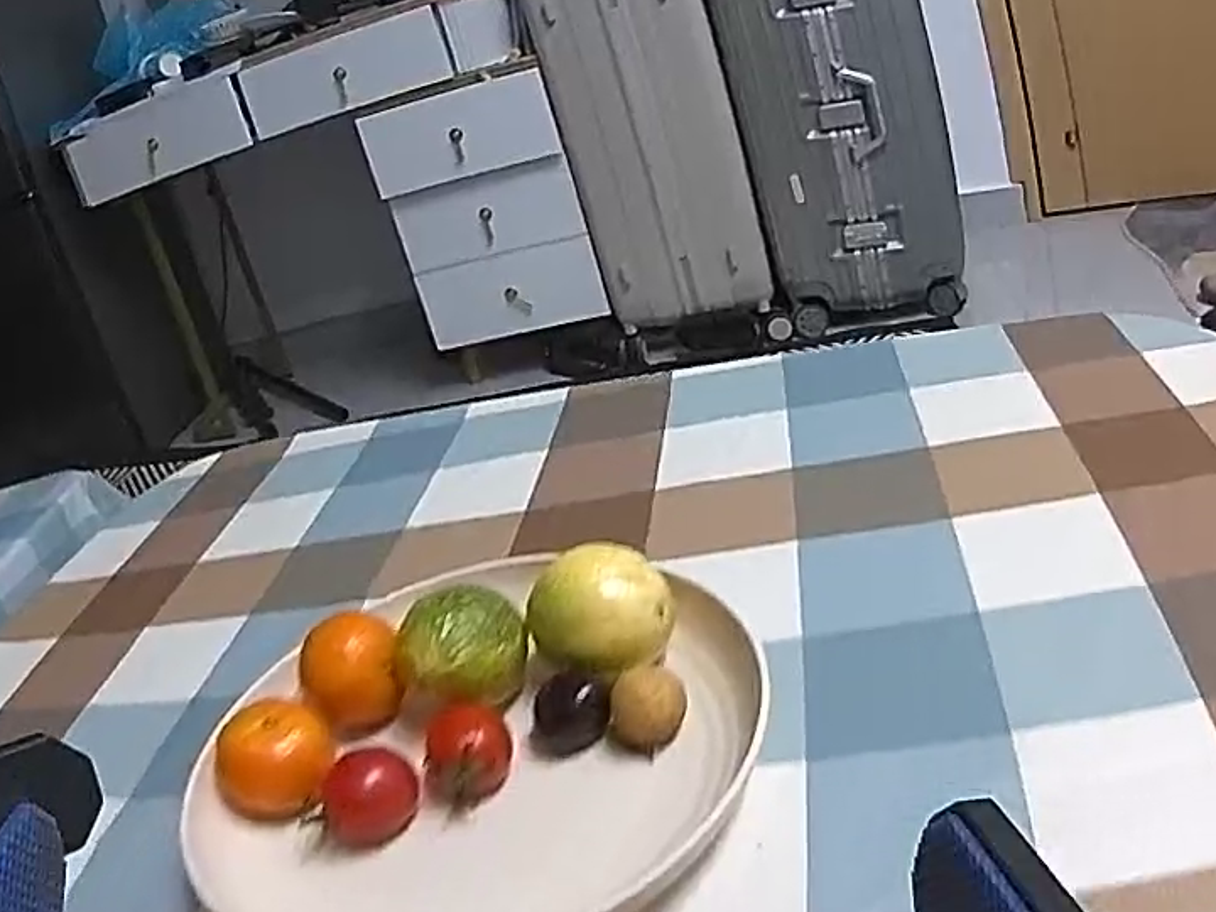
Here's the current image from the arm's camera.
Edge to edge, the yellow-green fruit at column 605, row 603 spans 0.05 m.
